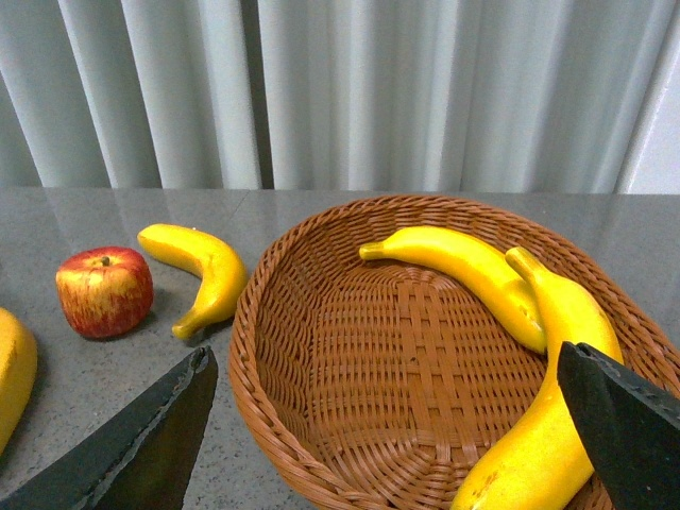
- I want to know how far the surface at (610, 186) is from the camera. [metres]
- About 0.635 metres
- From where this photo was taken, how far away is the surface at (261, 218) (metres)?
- About 0.547 metres
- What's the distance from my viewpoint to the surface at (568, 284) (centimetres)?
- About 28.1 centimetres
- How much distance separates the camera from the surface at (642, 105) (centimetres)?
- About 57.5 centimetres
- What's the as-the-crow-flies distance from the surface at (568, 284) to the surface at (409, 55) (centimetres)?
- About 41.9 centimetres
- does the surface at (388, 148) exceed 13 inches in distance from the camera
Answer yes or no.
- Yes
